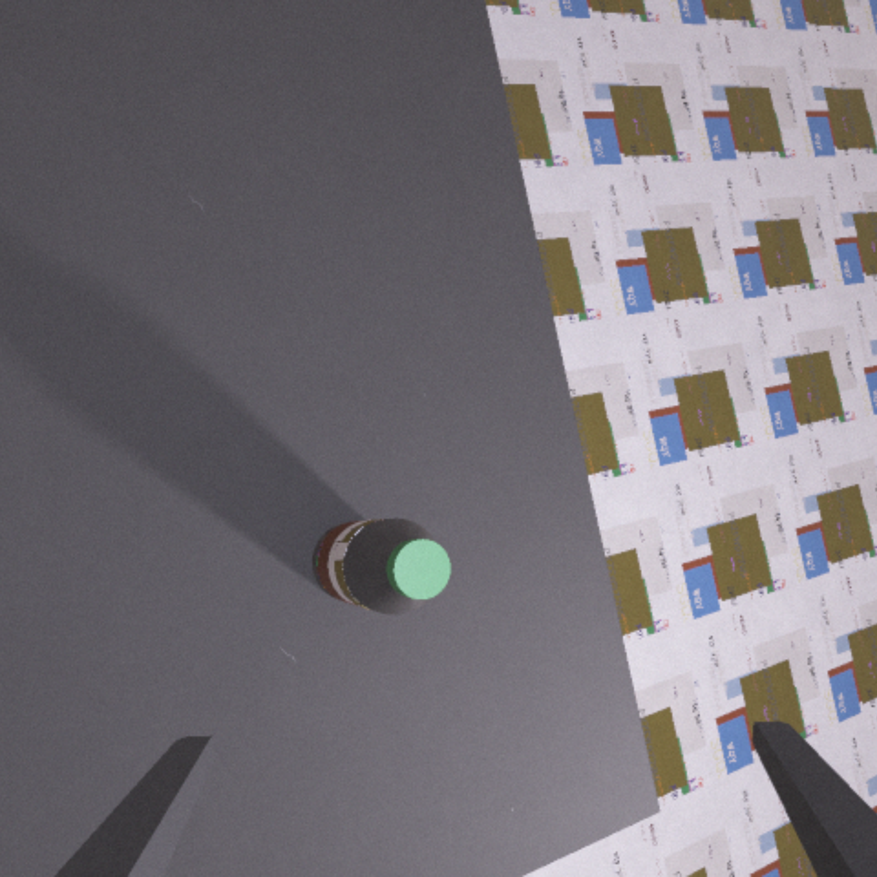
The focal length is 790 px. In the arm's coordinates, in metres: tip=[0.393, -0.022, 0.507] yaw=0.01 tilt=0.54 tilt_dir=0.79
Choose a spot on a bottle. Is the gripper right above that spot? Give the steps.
Bottle: at (380, 565)
Going straight down, the gripper lands at: (221, 584)
Offset right in the image ≈ 0.068 m
Offset up in the image ≈ 0.014 m
Image right, in the arm's axes = (cos(yaw), sin(yaw)) = (cos(0.01), sin(0.01)) = (1.000, 0.010)
Image up, in the arm's axes = (-sin(yaw), cos(yaw)) = (-0.010, 1.000)
Move = offset right × image right + offset up × image up = 0.068 × (1.000, 0.010) + 0.014 × (-0.010, 1.000) = (0.068, 0.015) m
Goal = tip + move = (0.393, -0.022) + (0.068, 0.015) = (0.461, -0.007) m
Distance to move = √(0.068² + 0.015²) = 0.070 m
Lined up (within 0.02 m)? 0.070 ≥ 0.02, so no
